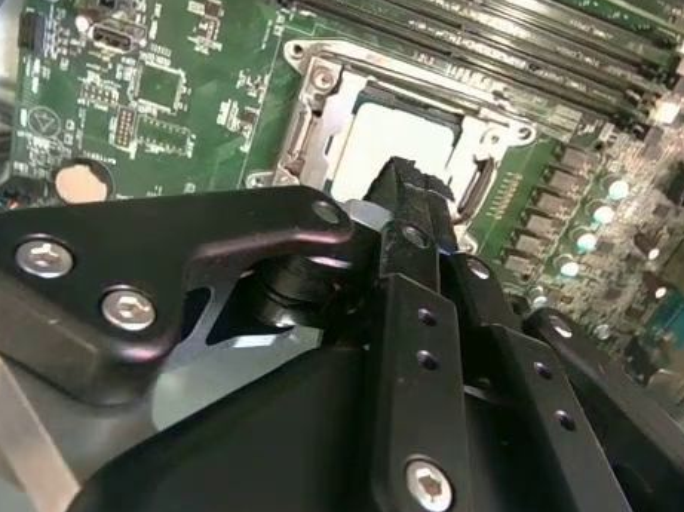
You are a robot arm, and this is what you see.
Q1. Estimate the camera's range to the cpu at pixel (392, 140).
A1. 22.3 centimeters

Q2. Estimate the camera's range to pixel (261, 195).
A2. 10.5 centimeters

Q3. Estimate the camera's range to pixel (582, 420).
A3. 8.4 centimeters

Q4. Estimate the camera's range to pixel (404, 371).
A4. 7.7 centimeters

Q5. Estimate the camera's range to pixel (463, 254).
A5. 13.2 centimeters

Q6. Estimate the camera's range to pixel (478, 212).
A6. 24.7 centimeters

